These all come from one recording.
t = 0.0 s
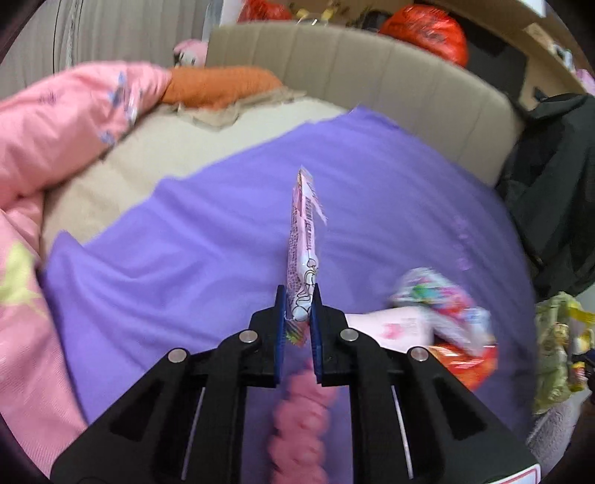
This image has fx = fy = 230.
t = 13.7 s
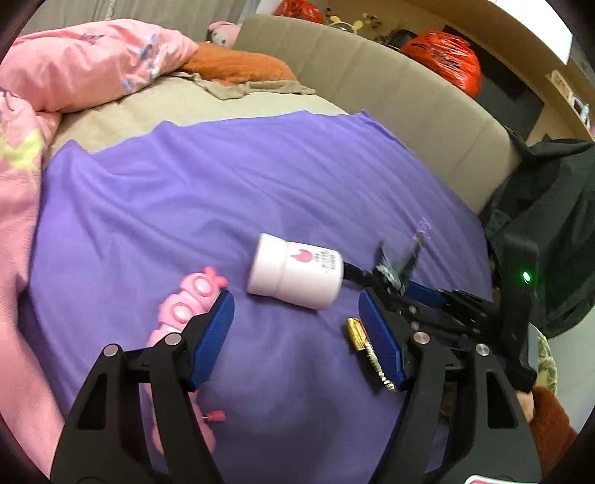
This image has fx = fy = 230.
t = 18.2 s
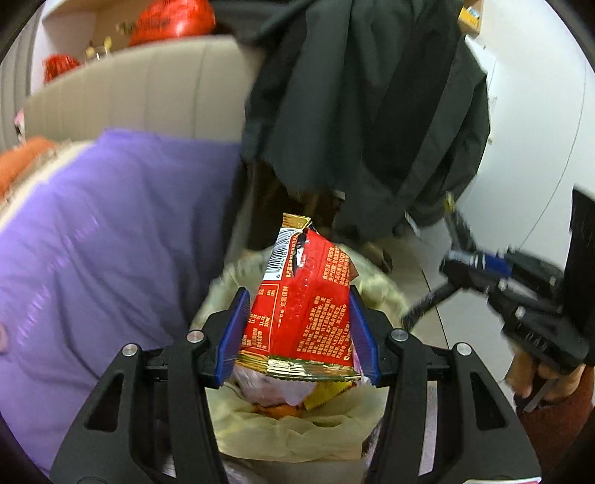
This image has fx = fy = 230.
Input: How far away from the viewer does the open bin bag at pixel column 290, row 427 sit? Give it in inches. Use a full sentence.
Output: The camera depth at the open bin bag at pixel column 290, row 427 is 5.1 in.
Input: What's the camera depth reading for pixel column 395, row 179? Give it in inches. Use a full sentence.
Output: The camera is separated from pixel column 395, row 179 by 17.1 in.
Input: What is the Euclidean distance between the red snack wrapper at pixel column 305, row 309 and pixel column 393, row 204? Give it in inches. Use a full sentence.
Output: The vector from the red snack wrapper at pixel column 305, row 309 to pixel column 393, row 204 has a length of 17.3 in.
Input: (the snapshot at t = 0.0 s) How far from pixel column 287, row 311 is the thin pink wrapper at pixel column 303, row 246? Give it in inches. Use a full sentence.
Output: Measured point to point, the thin pink wrapper at pixel column 303, row 246 and pixel column 287, row 311 are 1.3 in apart.
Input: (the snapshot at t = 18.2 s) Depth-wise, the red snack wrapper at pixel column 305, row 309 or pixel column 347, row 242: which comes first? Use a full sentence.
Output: Comparing the red snack wrapper at pixel column 305, row 309 with pixel column 347, row 242, the nearer to the camera is the red snack wrapper at pixel column 305, row 309.
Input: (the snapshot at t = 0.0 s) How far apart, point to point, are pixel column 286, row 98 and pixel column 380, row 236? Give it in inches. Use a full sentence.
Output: The segment joining pixel column 286, row 98 and pixel column 380, row 236 has a length of 24.0 in.
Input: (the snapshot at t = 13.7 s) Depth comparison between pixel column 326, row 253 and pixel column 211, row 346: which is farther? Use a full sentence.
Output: Between pixel column 326, row 253 and pixel column 211, row 346, the object deeper in the scene is pixel column 326, row 253.
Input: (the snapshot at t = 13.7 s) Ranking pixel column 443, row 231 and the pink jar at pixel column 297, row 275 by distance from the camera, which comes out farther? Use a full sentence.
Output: Of pixel column 443, row 231 and the pink jar at pixel column 297, row 275, the more distant from the viewpoint is pixel column 443, row 231.
